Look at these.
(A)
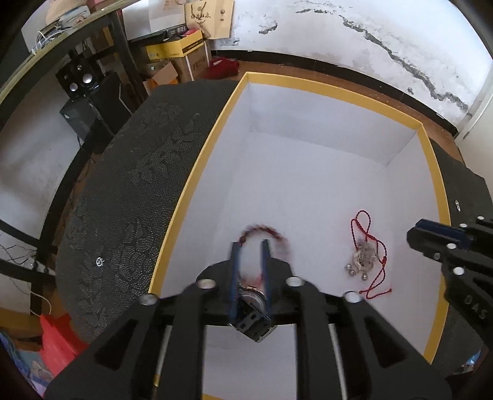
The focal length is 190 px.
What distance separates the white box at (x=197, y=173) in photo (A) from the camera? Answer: 13.5 cm
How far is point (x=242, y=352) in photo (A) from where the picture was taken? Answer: 15.5 cm
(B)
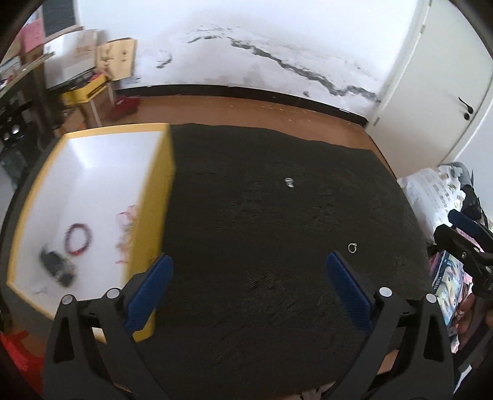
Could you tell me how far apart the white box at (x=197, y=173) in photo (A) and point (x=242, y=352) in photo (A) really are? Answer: 19.0 cm
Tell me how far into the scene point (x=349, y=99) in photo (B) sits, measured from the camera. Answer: 142.3 cm
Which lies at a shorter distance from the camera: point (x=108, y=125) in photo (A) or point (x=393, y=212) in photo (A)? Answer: Point (x=393, y=212) in photo (A)
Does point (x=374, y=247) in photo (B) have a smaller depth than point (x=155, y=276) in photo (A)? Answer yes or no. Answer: No
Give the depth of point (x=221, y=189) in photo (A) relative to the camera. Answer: 20.2 cm
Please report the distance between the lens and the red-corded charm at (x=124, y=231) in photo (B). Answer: 26.1 cm
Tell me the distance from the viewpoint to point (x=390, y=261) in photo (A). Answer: 18.6 cm
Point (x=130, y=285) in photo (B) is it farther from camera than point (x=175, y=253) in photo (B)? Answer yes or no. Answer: No
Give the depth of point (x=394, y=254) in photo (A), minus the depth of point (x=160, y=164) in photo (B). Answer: -6.8 cm
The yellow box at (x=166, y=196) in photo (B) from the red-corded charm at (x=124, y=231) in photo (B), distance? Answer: 9.5 cm
